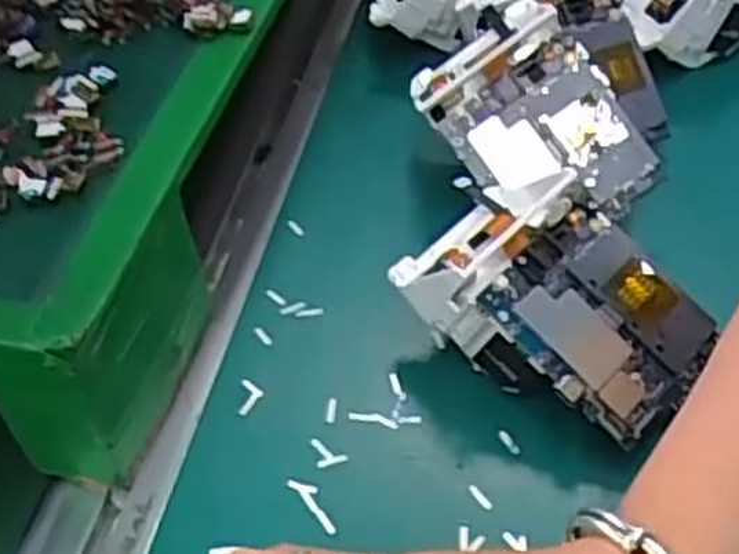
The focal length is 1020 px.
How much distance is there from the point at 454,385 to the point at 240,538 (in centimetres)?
10.3

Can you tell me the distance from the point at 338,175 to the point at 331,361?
11.8 cm

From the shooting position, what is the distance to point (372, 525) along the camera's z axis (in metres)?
0.369

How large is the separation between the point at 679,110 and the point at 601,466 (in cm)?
21.1

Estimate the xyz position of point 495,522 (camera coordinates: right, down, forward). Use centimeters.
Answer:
(4.5, 8.8, 36.4)

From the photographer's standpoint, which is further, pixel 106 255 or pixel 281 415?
pixel 281 415

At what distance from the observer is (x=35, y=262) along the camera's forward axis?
0.350 m

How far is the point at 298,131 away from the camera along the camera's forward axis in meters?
0.540

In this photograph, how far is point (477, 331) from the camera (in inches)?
15.18

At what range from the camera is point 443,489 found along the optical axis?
0.377 m

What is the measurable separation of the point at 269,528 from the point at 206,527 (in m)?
0.023

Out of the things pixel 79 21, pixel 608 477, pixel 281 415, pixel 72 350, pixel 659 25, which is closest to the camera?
pixel 72 350

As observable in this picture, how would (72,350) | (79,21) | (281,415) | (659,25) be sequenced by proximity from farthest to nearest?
(659,25) → (79,21) → (281,415) → (72,350)

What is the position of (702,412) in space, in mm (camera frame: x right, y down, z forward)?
(93, 38, 283)

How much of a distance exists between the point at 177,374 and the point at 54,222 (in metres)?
0.082

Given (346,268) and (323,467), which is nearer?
(323,467)

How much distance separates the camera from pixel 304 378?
0.420 metres

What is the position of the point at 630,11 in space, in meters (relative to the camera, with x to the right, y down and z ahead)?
(0.132, -0.134, 0.513)

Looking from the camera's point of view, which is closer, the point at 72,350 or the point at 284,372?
the point at 72,350

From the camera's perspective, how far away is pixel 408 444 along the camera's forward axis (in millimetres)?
393

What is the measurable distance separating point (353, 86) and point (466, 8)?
76mm

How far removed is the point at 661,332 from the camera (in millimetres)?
386

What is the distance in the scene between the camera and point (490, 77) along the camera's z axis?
458 mm
